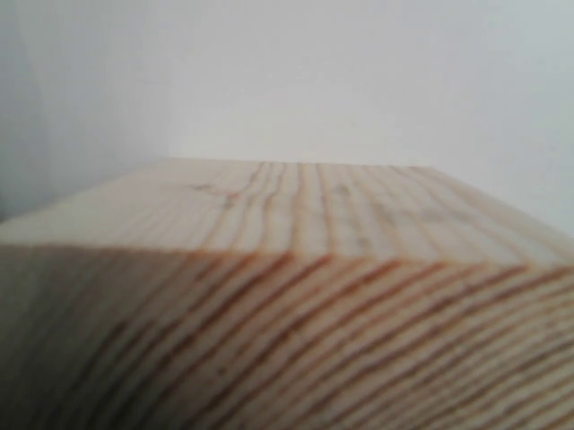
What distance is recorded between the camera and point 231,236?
5.9 centimetres

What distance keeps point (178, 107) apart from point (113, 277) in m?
0.081

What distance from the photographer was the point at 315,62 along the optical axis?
0.122 meters

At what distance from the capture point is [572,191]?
12.6 cm

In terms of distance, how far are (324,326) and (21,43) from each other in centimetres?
12.1

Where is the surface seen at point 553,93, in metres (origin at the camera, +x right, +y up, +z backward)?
(0.073, 0.028, -0.121)

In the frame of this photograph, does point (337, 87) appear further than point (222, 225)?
Yes

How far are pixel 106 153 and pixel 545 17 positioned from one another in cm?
12.7

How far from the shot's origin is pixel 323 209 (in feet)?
0.249

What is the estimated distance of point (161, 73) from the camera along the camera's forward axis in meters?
0.125

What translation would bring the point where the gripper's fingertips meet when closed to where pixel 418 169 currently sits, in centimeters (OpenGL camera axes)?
(3.5, 3.9, -0.3)

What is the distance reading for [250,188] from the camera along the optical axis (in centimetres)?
9.3

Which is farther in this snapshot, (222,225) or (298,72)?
(298,72)

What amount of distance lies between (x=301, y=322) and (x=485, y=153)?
3.69 inches

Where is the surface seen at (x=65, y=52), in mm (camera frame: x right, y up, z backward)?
(-62, 40, -125)

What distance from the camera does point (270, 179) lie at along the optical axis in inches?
4.06

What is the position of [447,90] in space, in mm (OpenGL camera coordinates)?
(45, 29, -122)

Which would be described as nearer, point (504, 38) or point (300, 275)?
point (300, 275)

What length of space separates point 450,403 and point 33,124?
0.128 m

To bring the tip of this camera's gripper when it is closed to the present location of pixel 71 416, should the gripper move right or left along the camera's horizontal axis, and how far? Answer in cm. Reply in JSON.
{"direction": "left", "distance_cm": 2.9}

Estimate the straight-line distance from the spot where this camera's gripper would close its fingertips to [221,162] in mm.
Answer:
46

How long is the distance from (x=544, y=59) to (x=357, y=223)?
0.289ft

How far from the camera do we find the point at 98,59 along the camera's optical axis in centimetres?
12.5

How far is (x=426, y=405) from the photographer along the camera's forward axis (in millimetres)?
52
